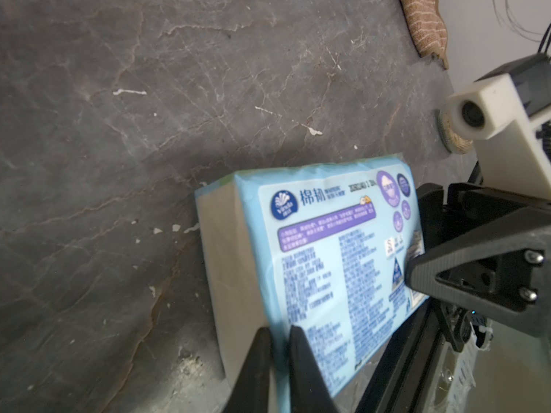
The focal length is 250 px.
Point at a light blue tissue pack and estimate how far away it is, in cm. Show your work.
Pixel: (333, 218)
Opposite edges: (293, 168), (371, 355)
Size in the image = √((371 − 293)² + (355 − 168)²) = 203 px
Physical size ≈ 9.4 cm
Depth = focal length × physical size / size in the image = 250 × 9.4 / 203 = 11.6 cm
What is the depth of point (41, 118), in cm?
10.6
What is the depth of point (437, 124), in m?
0.383
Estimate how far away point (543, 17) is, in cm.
39.1
